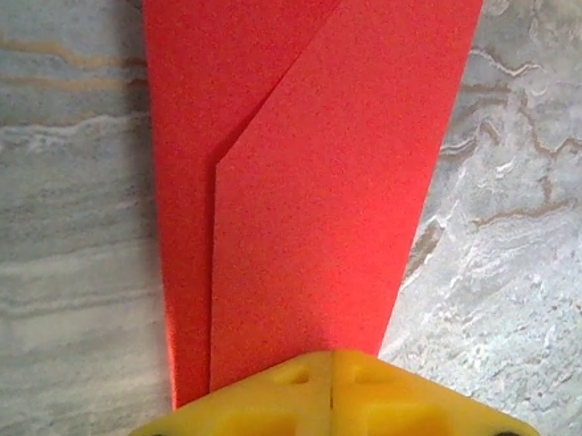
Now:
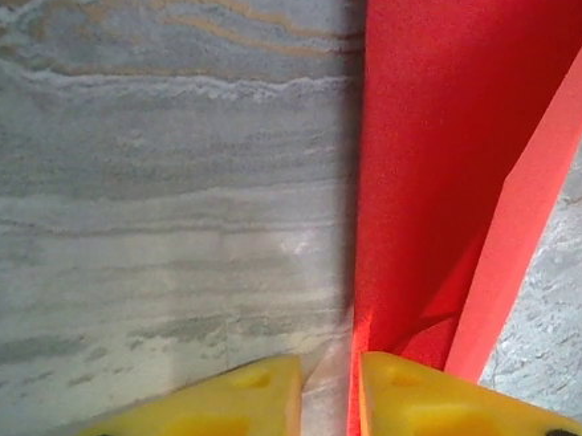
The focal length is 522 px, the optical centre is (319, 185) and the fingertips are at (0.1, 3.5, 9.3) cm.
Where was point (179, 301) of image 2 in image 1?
out of view
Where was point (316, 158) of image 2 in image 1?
[135, 211]
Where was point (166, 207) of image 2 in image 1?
out of view
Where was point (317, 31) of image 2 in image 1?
[112, 58]
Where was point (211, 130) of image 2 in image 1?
out of view
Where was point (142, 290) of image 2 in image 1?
out of view
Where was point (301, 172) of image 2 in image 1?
[116, 231]
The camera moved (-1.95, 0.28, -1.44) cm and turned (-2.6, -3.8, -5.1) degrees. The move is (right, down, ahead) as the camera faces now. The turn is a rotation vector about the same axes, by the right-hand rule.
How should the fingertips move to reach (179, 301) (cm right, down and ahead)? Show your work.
Match in image 1: out of view, so can't triangulate
Depth ≈ 7.8 cm
Right of the camera = (x − centre x) × depth ÷ focal length = (179 − 319) × 7.8 ÷ 522 = -2.1 cm
Down from the camera = (y − centre y) × depth ÷ focal length = (301 − 185) × 7.8 ÷ 522 = 1.7 cm
Offset = (right, down, depth) − fingertips = (-2.1, 1.7, 7.8) − (0.1, 3.5, 9.3) = (-2.2, -1.8, -1.5) cm
Between the fingers? no
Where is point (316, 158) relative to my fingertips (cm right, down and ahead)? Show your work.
Match in image 1: (135, 211)
Lens distortion: small
Without the rotation = (135, 211) rotated by (2.6, 3.8, 5.1) degrees = (173, 172)
Disparity in x = 173 − 316 = -143 px
Pixels from centre = 173 − 319 = -146 px
Depth = (focal length × move right − pixels from centre × move ahead) ÷ disparity = (522 × (-1.95) − (-146) × (-1.44)) ÷ (-143) = (-1017.9 − 210.24) ÷ (-143) = -1228.14 ÷ (-143) = 8.6 cm
Right of the camera = (x − centre x) × depth ÷ focal length = (316 − 319) × 8.6 ÷ 522 = 0.0 cm
Down from the camera = (y − centre y) × depth ÷ focal length = (158 − 185) × 8.6 ÷ 522 = -0.4 cm
Offset = (right, down, depth) − fingertips = (0.0, -0.4, 8.6) − (0.1, 3.5, 9.3) = (-0.1, -3.9, -0.7) cm
Between the fingers? no
